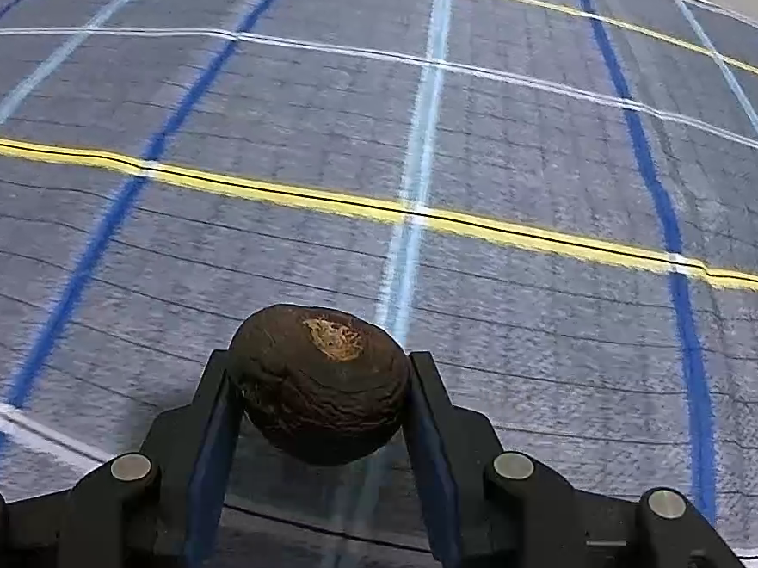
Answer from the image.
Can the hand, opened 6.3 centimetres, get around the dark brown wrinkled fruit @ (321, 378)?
Yes.
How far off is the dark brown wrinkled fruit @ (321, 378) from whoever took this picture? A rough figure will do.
10 centimetres.
